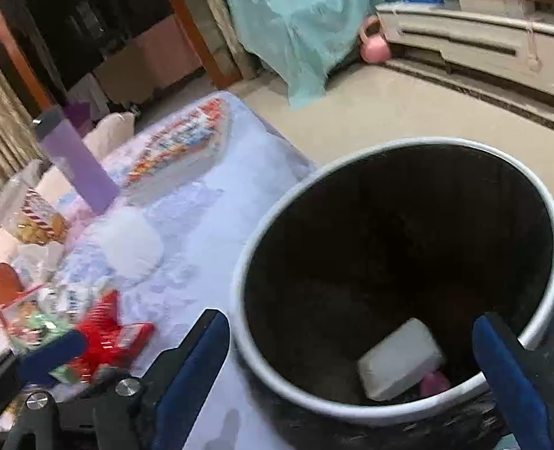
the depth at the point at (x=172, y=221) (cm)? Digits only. 39.9
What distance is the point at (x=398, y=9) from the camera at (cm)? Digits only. 138.9
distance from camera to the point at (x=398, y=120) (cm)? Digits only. 127.8
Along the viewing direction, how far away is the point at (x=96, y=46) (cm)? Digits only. 308.6
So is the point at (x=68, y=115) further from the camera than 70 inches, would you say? Yes.
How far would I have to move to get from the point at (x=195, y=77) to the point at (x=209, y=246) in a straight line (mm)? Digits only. 3782
